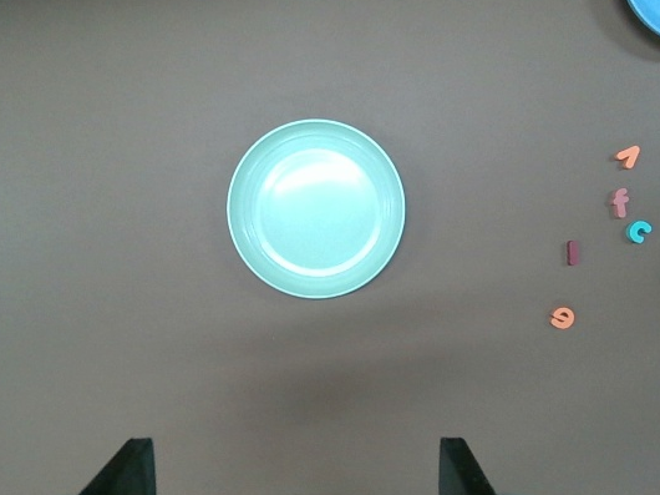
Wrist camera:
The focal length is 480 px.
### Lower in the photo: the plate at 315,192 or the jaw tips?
the jaw tips

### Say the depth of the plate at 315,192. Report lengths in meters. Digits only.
0.55

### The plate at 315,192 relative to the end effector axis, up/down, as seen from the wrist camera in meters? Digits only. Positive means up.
0.11

